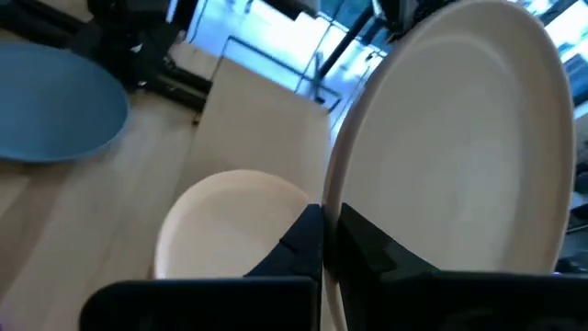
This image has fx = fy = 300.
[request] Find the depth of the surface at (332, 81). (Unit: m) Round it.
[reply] about 2.81 m
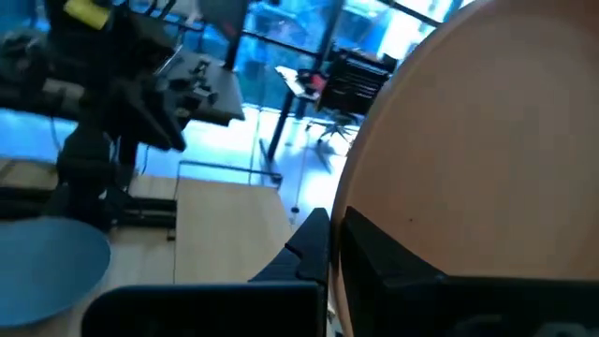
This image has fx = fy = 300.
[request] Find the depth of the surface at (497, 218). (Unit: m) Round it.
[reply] about 0.16 m
